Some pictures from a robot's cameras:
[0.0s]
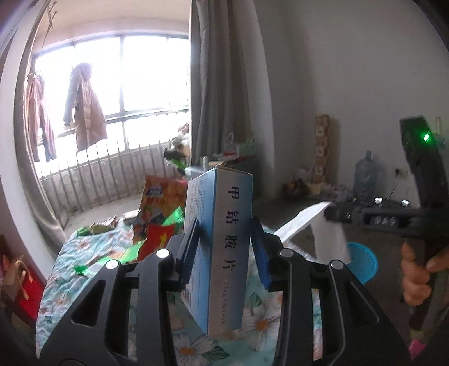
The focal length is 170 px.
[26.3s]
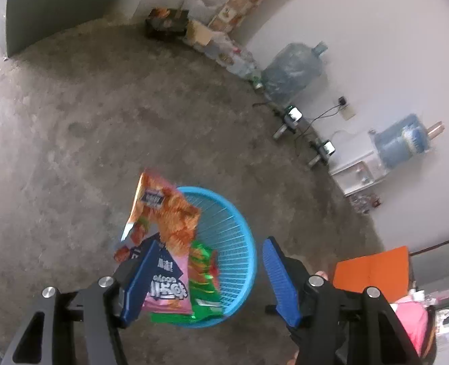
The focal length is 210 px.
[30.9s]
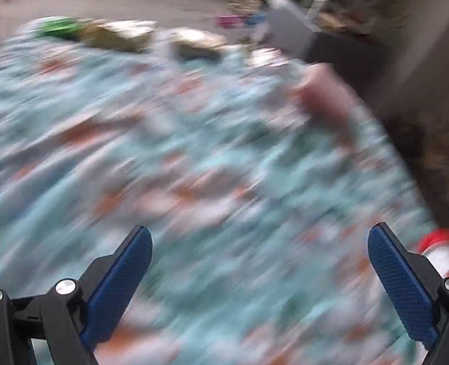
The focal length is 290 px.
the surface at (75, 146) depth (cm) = 21.3
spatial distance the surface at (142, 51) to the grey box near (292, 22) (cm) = 96.6
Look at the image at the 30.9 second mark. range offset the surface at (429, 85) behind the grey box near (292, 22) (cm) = 27.2
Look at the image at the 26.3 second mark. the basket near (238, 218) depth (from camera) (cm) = 41.8
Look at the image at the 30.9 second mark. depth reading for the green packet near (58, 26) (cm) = 30.2
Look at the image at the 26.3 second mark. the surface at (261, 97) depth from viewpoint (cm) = 113.2
